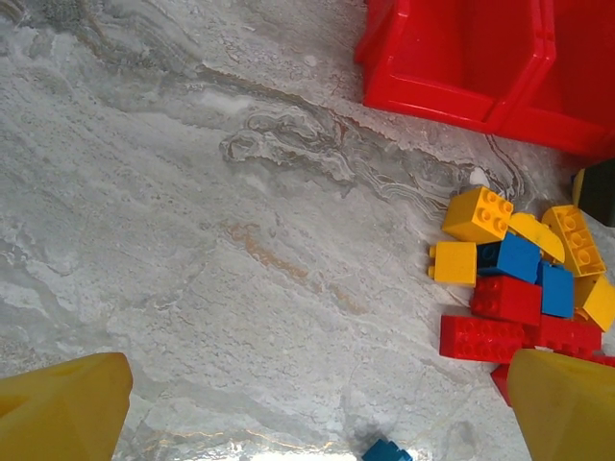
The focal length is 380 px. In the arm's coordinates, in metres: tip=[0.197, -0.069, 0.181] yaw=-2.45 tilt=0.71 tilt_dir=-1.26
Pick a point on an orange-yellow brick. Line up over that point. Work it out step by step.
Orange-yellow brick: at (564, 220)
Where the gripper would land: (240, 331)
Offset right in the picture ≈ 0.278 m
Offset up in the picture ≈ 0.092 m
Picture right, in the arm's axes = (cos(yaw), sin(yaw)) = (cos(-2.45), sin(-2.45)) = (-0.770, -0.638)
Picture up, in the arm's axes = (-sin(yaw), cos(yaw)) = (0.638, -0.770)
Move = offset right × picture right + offset up × picture up = 0.278 × (-0.770, -0.638) + 0.092 × (0.638, -0.770) = (-0.155, -0.248) m
Goal = tip + move = (0.197, -0.069) + (-0.155, -0.248) = (0.042, -0.317) m
Distance to move = √((-0.155)² + (-0.248)²) = 0.292 m
Already lined up (within 0.02 m)? 0.292 ≥ 0.02, so no
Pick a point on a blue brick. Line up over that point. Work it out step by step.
Blue brick: at (513, 256)
Where the gripper would land: (240, 331)
Offset right in the picture ≈ 0.206 m
Offset up in the picture ≈ 0.055 m
Picture right, in the arm's axes = (cos(yaw), sin(yaw)) = (cos(-2.45), sin(-2.45)) = (-0.770, -0.638)
Picture up, in the arm's axes = (-sin(yaw), cos(yaw)) = (0.638, -0.770)
Move = offset right × picture right + offset up × picture up = 0.206 × (-0.770, -0.638) + 0.055 × (0.638, -0.770) = (-0.124, -0.174) m
Goal = tip + move = (0.197, -0.069) + (-0.124, -0.174) = (0.073, -0.243) m
Distance to move = √((-0.124)² + (-0.174)²) = 0.214 m
Already lined up (within 0.02 m)? 0.214 ≥ 0.02, so no
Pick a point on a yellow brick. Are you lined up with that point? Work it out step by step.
Yellow brick: at (477, 218)
Where the gripper would land: (240, 331)
Offset right in the picture ≈ 0.168 m
Offset up in the picture ≈ 0.081 m
Picture right, in the arm's axes = (cos(yaw), sin(yaw)) = (cos(-2.45), sin(-2.45)) = (-0.770, -0.638)
Picture up, in the arm's axes = (-sin(yaw), cos(yaw)) = (0.638, -0.770)
Move = offset right × picture right + offset up × picture up = 0.168 × (-0.770, -0.638) + 0.081 × (0.638, -0.770) = (-0.078, -0.170) m
Goal = tip + move = (0.197, -0.069) + (-0.078, -0.170) = (0.119, -0.239) m
Distance to move = √((-0.078)² + (-0.170)²) = 0.187 m
Lined up (within 0.02 m)? 0.187 ≥ 0.02, so no
